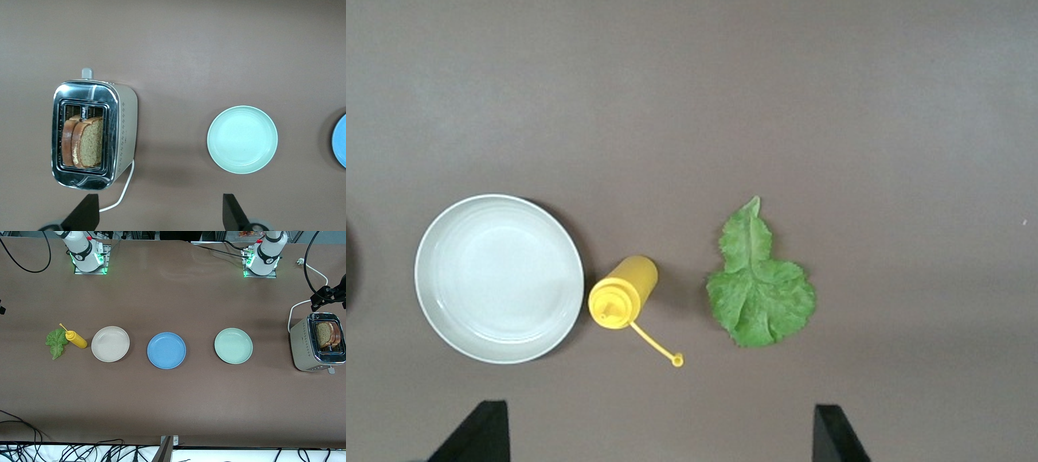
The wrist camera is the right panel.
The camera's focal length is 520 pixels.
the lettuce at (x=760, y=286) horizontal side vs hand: right
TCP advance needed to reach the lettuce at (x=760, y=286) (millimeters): 419
